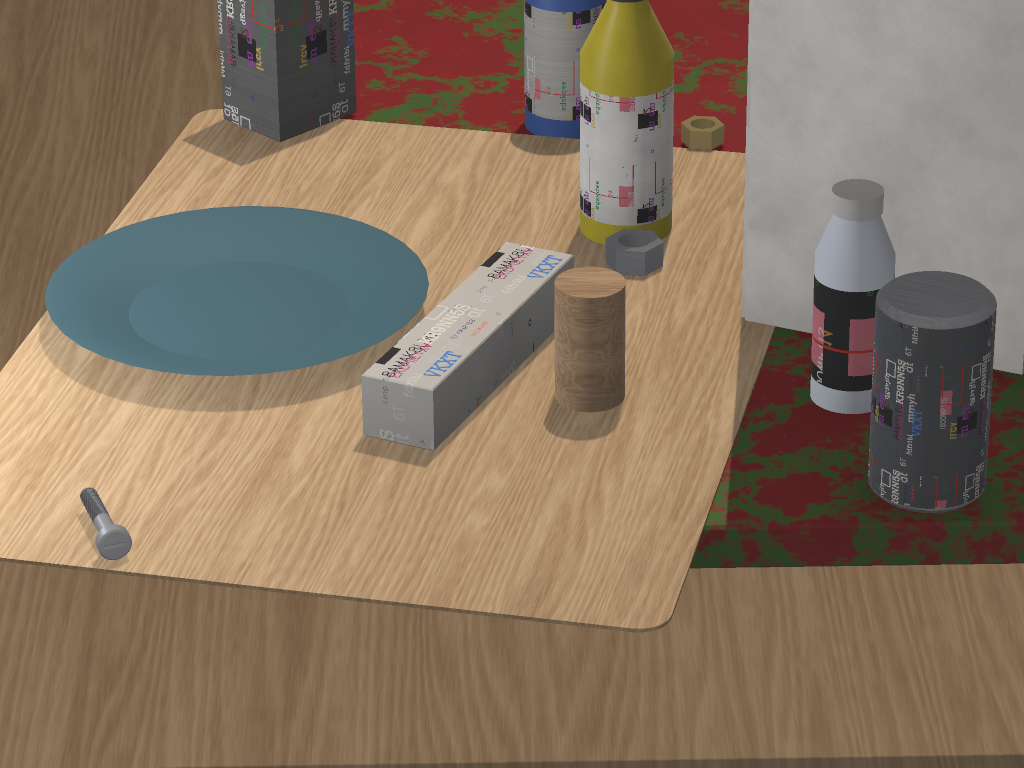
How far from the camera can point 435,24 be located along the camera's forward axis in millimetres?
2645

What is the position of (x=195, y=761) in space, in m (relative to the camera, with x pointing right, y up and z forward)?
(-0.267, -0.318, 3.028)

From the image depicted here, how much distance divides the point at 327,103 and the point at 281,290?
267 mm

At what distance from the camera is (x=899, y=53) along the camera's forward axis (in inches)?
82.11

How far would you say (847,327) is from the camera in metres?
2.080

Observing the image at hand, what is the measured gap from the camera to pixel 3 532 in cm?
198.8

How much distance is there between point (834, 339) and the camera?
208.7cm

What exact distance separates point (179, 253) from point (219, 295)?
0.059m

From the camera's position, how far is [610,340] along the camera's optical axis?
2.088 metres

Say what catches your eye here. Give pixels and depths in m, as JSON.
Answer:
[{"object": "can", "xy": [931, 391], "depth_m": 1.963}, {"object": "bottle", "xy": [849, 296], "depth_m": 2.071}]

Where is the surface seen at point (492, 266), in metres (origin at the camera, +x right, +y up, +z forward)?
(-0.012, 0.072, 2.188)

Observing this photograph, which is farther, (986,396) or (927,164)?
(927,164)

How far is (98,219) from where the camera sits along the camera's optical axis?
397.7 cm

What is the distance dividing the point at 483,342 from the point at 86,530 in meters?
0.267

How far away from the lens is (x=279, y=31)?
95.14 inches

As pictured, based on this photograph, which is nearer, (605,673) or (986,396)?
(986,396)

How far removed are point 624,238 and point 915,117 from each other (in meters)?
0.253

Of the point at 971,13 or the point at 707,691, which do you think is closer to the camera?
the point at 971,13
